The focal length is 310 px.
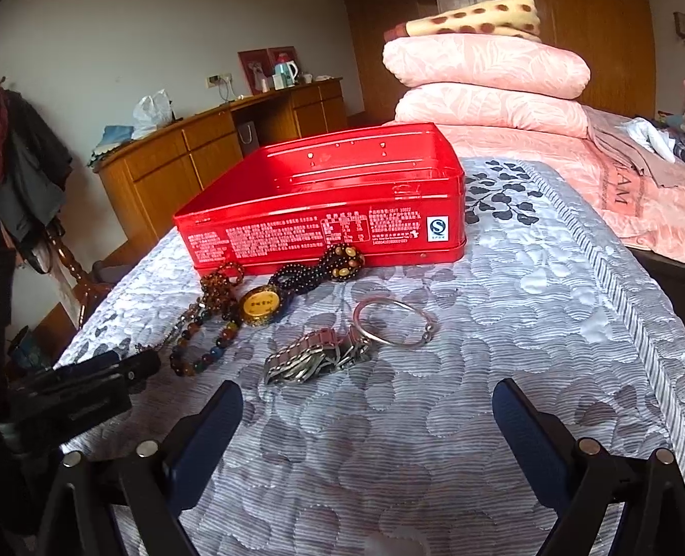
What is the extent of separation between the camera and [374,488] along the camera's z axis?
0.112 metres

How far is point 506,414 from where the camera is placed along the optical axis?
0.087 m

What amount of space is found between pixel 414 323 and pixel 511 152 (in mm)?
684

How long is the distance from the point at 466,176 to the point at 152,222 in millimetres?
1563

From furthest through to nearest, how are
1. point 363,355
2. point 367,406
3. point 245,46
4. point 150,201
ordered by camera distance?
1. point 245,46
2. point 150,201
3. point 363,355
4. point 367,406

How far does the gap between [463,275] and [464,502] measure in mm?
154

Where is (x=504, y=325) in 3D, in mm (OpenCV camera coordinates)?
(97, 28, 168)

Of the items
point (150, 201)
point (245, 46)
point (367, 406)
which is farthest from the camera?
point (245, 46)

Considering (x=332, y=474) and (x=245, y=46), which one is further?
(x=245, y=46)

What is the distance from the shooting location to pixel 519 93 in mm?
704

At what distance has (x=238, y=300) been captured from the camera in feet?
0.800

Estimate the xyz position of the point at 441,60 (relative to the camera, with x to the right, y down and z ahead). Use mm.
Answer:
(280, -663, 736)

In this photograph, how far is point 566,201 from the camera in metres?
0.274

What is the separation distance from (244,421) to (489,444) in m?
0.126

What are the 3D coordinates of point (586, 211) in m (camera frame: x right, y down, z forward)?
(0.257, -0.076, 0.253)

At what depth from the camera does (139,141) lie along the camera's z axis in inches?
47.78

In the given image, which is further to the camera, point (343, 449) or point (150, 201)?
point (150, 201)

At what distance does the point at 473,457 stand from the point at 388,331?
9.2 centimetres

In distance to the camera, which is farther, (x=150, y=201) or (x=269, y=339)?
(x=150, y=201)

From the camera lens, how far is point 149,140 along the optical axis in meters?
1.271

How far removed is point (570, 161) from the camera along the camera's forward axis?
1.883ft

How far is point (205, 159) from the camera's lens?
1600mm

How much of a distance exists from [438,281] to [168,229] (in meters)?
1.655
